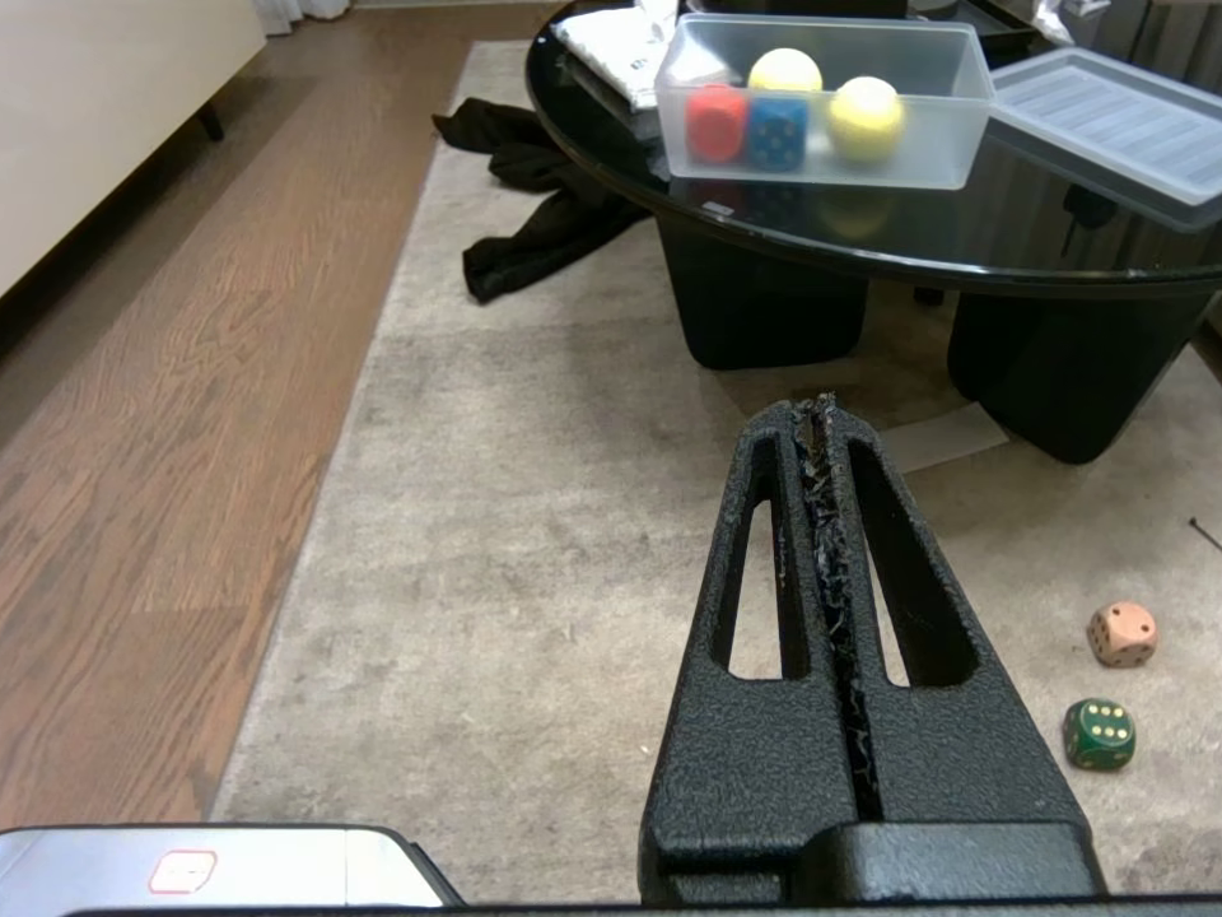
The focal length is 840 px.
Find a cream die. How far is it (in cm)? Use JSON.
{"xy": [1120, 632], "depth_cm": 79.7}
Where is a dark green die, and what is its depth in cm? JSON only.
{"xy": [1100, 732], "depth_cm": 71.6}
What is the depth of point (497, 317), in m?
1.24
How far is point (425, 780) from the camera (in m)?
0.74
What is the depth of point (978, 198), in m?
0.65
